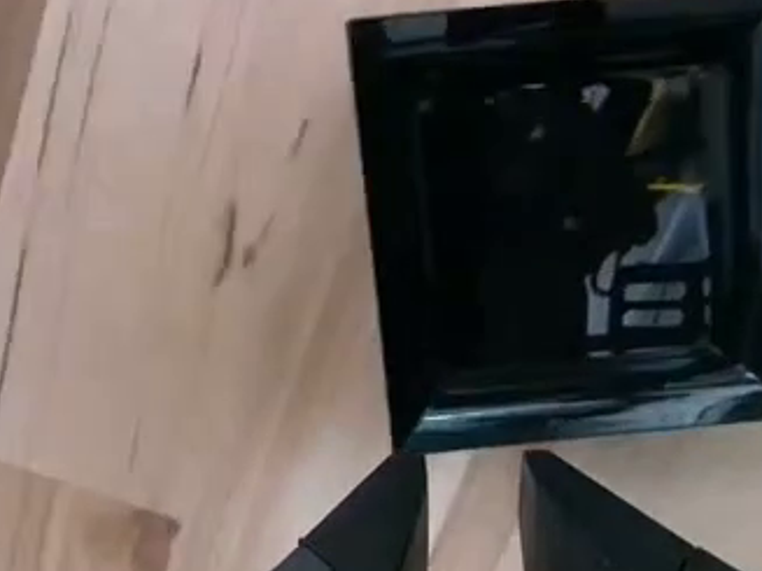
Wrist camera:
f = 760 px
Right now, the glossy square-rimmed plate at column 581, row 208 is 4.4 cm from the gripper tips.
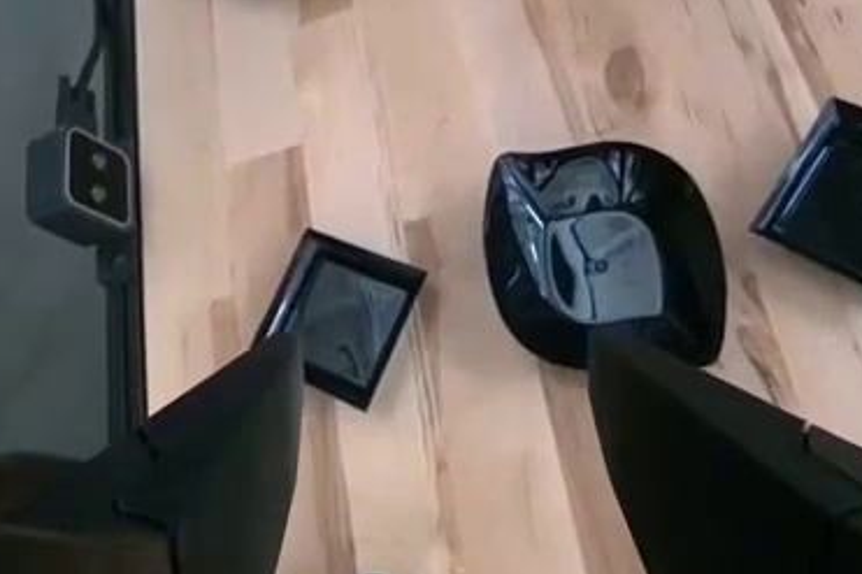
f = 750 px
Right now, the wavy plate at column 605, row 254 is 19.2 cm from the gripper tips.
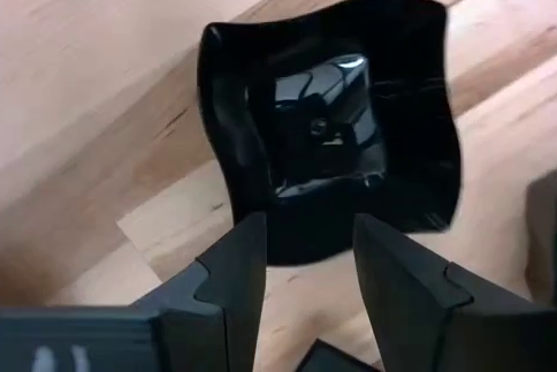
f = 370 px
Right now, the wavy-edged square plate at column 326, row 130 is 4.5 cm from the gripper tips.
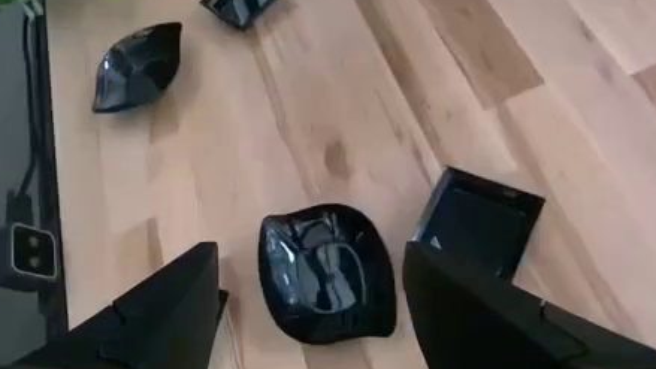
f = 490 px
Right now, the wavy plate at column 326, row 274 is 20.7 cm from the gripper tips.
